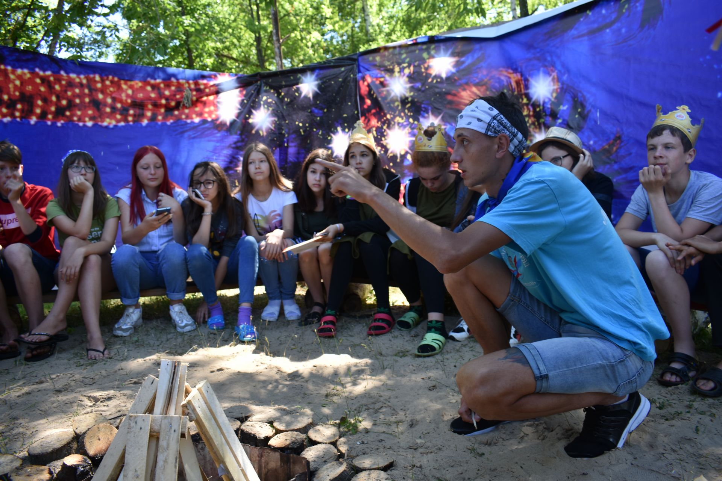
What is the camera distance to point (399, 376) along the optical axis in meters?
3.19

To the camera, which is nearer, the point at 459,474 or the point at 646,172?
the point at 459,474

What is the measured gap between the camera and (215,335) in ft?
13.4

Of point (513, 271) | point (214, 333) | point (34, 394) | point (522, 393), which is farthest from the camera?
point (214, 333)

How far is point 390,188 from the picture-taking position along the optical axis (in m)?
4.37

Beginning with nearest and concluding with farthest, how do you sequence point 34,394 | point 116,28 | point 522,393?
point 522,393 < point 34,394 < point 116,28

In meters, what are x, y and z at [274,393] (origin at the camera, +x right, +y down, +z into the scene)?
(-0.48, 0.86, 2.99)

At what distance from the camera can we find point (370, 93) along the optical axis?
524cm

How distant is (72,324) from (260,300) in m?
1.56

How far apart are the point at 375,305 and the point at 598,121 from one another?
2.39 meters

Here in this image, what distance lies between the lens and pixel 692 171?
338 centimetres

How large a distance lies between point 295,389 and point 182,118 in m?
3.41

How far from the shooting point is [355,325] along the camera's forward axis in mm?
4133

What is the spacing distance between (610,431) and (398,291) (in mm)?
3333

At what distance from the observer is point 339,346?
375cm

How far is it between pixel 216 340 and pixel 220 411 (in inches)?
81.6

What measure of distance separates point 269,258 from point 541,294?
8.21 feet

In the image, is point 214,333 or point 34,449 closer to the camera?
point 34,449

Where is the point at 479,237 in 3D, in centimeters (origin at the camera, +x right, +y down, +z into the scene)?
(44, -1, 199)

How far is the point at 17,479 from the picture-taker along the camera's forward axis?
6.75ft

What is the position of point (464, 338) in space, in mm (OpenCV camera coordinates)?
(711, 673, 3654)

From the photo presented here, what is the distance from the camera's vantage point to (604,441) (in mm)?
2162

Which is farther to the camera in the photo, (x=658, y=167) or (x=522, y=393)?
(x=658, y=167)
